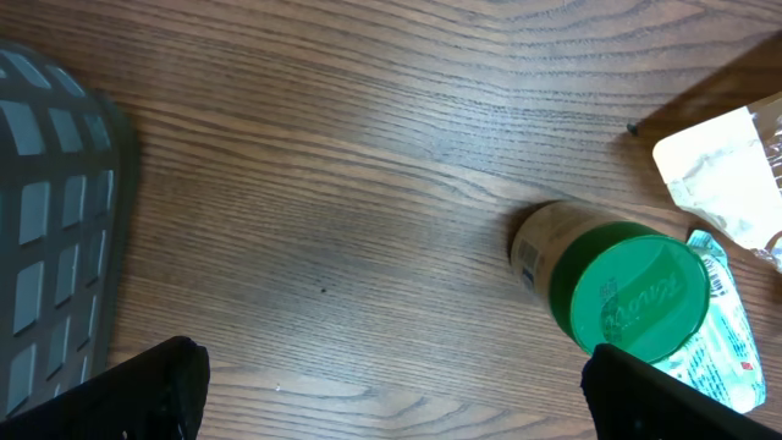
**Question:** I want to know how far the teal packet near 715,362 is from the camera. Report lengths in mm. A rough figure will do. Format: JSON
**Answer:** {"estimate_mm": 249}

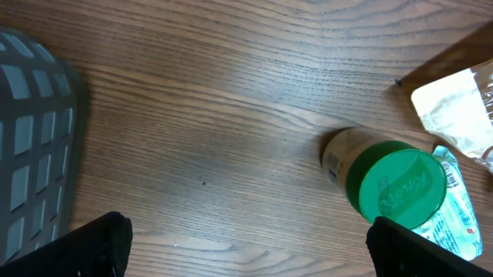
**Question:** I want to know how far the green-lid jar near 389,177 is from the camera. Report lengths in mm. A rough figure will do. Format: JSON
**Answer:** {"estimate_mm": 177}

